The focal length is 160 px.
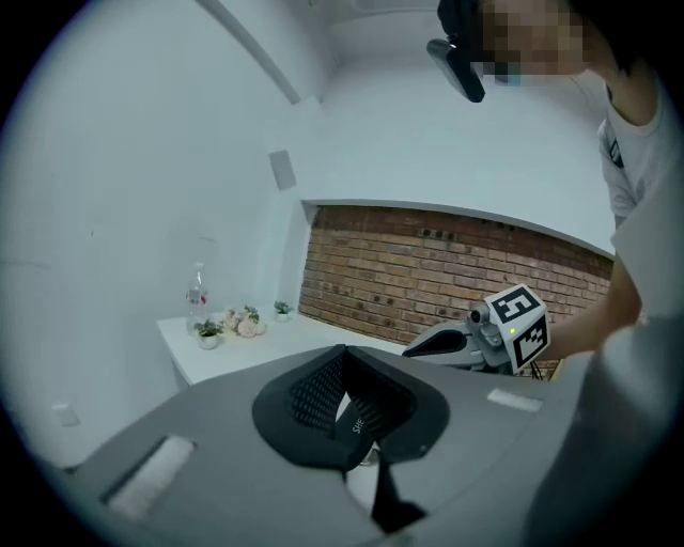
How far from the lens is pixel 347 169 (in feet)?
2.67

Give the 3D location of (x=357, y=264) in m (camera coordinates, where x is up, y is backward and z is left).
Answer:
(0.029, -0.922, -0.075)

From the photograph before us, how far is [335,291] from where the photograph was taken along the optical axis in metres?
0.96

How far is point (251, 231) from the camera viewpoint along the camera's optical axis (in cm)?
77.5

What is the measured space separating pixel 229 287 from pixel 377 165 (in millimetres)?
990

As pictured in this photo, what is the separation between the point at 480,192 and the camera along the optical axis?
1.936 feet

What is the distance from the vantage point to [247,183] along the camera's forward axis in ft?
2.26

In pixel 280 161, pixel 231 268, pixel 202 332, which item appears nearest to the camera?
pixel 202 332

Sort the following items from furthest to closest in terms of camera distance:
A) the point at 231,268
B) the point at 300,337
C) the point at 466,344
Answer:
the point at 231,268 → the point at 300,337 → the point at 466,344

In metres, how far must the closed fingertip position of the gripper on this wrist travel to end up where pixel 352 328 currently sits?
0.85

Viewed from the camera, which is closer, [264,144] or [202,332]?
[202,332]

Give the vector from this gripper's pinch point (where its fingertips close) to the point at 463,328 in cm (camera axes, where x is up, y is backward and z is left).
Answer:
(-3.3, -8.8, -16.6)

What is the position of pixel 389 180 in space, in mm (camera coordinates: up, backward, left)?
(454, -740, -228)

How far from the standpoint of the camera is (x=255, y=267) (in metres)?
0.84

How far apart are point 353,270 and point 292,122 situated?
3.328ft

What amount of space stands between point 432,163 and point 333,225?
651mm

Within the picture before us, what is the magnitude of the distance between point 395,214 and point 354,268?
39.3 centimetres

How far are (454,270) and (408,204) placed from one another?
0.42 m

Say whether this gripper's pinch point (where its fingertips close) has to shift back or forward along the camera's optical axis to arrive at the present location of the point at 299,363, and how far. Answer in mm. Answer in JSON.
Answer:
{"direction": "back", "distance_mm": 30}

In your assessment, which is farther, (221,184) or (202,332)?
(221,184)

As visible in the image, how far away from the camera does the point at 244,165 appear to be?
0.64 m

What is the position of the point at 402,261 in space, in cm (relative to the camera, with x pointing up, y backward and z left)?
(4.5, -84.3, -31.3)

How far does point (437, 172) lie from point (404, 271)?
539mm

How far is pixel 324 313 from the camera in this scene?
3.180 feet

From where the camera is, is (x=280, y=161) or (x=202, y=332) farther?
(x=280, y=161)

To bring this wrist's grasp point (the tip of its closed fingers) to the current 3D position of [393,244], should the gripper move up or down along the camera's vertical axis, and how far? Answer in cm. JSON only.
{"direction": "up", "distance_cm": 19.4}

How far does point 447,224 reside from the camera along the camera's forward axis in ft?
2.53
